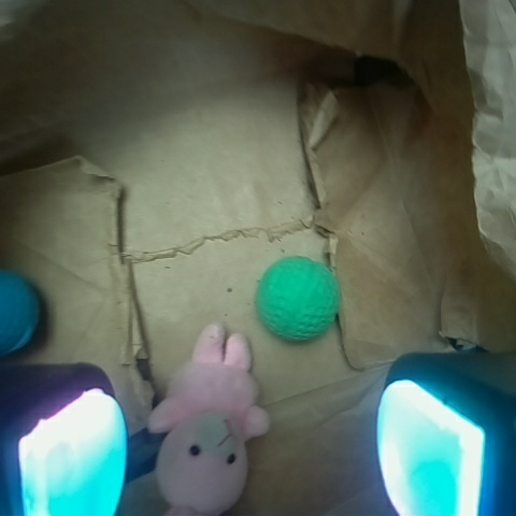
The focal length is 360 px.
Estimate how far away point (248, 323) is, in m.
0.19
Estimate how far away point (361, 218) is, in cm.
19.3
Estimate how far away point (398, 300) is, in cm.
18.9
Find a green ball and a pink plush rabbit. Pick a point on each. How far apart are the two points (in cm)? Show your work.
Green ball: pixel (296, 299), depth ≈ 15.7 cm
Pink plush rabbit: pixel (205, 430), depth ≈ 13.6 cm
Gap in the image plane ≈ 6.2 cm
Depth gap = 15.7 - 13.6 = 2.1 cm
Distance = √(gap in the image plane² + depth gap²) = √(6.2² + 2.1²) = 6.5 cm
